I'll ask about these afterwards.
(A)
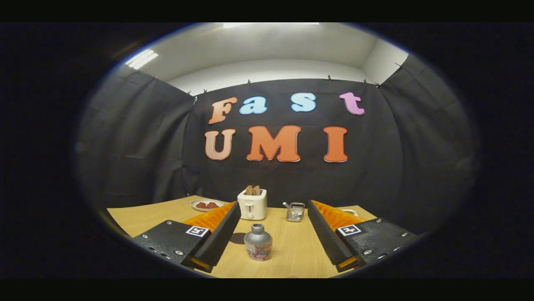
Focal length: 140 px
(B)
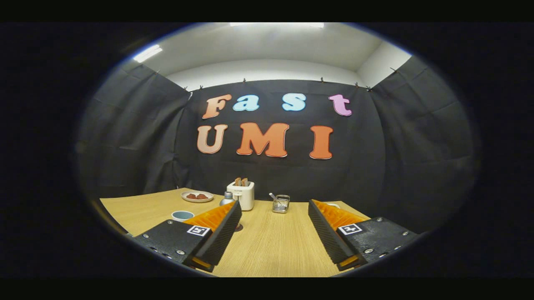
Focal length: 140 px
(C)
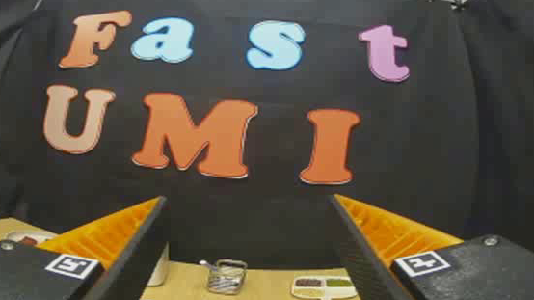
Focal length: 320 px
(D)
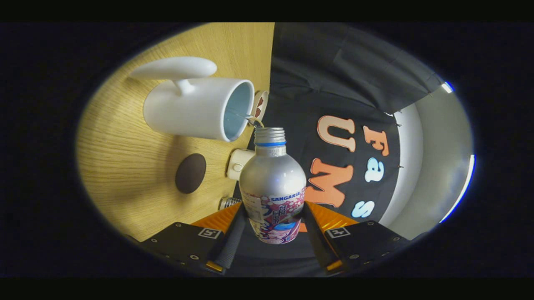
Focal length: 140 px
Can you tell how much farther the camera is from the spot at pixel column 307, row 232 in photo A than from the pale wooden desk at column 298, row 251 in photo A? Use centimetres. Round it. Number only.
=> 14
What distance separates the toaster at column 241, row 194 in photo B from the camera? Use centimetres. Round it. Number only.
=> 65
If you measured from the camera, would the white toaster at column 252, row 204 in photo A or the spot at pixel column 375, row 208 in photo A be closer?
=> white toaster at column 252, row 204 in photo A
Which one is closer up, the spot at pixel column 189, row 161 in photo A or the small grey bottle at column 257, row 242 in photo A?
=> small grey bottle at column 257, row 242 in photo A
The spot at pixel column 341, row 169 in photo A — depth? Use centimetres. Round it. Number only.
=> 85
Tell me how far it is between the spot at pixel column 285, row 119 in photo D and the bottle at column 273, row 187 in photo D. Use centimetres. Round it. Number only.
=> 79
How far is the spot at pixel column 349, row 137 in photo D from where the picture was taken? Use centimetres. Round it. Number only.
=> 79
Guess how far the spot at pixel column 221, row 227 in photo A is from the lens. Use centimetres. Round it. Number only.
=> 9
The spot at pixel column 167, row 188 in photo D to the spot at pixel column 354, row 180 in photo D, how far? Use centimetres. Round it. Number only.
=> 94
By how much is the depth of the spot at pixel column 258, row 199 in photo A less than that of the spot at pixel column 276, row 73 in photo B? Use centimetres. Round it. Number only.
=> 93
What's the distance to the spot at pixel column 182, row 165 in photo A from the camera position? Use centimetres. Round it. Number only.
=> 106
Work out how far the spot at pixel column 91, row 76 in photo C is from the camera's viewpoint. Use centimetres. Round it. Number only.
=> 97
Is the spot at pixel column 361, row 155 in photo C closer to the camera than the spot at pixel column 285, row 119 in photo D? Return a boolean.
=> false
